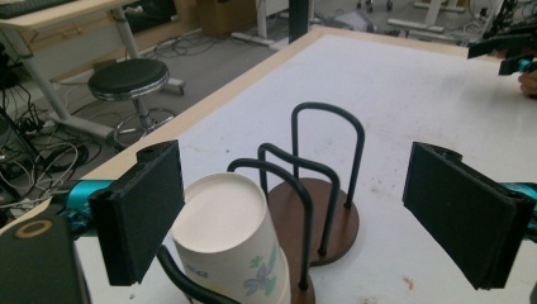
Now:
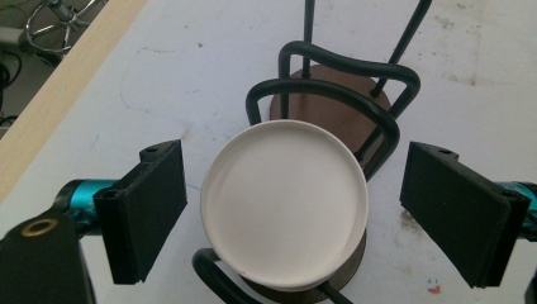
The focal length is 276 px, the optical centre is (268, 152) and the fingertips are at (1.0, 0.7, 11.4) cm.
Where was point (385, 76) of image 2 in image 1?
[311, 169]
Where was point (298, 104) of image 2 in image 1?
[285, 200]
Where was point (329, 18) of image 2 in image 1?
[327, 149]
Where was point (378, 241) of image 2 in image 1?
out of view
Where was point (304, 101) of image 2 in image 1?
[290, 198]
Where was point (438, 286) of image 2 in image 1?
out of view
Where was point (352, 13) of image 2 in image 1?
[345, 149]
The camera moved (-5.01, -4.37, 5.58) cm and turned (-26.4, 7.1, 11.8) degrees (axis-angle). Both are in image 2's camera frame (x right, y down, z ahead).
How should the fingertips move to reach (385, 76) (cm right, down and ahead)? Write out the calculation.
In image 1: (311, 169)
Lens distortion: small
Corrected for the turn = (311, 169) rotated by (26.4, -7.1, -11.8) degrees = (267, 30)
Shift in x = 267 - 385 = -118 px
Pixels from centre = 267 - 268 = -1 px
Depth = (focal length · move right - pixels from centre · move ahead) / shift = (276 · (-5.01) - (-1) · 5.58) / (-118) = (-1382.76 - (-5.58)) / (-118) = -1377.18 / (-118) = 11.7 cm
Right of the camera = (x - centre x) · depth / focal length = (385 - 268) · 11.7 / 276 = 5.0 cm
Down from the camera = (y - centre y) · depth / focal length = (76 - 152) · 11.7 / 276 = -3.2 cm
Offset = (right, down, depth) - fingertips = (5.0, -3.2, 11.7) - (1.0, 0.7, 11.4) = (4.0, -3.9, 0.3) cm
Between the fingers? no
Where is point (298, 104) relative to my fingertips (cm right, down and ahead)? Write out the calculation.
In image 1: (285, 200)
Lens distortion: small
Corrected for the turn = (285, 200) rotated by (26.4, -7.1, -11.8) degrees = (247, 70)
Shift in x = 247 - 298 = -51 px
Pixels from centre = 247 - 268 = -21 px
Depth = (focal length · move right - pixels from centre · move ahead) / shift = (276 · (-5.01) - (-21) · 5.58) / (-51) = (-1382.76 - (-117.18)) / (-51) = -1265.58 / (-51) = 24.8 cm
Right of the camera = (x - centre x) · depth / focal length = (298 - 268) · 24.8 / 276 = 2.7 cm
Down from the camera = (y - centre y) · depth / focal length = (104 - 152) · 24.8 / 276 = -4.3 cm
Offset = (right, down, depth) - fingertips = (2.7, -4.3, 24.8) - (1.0, 0.7, 11.4) = (1.7, -5.0, 13.4) cm
Between the fingers? no
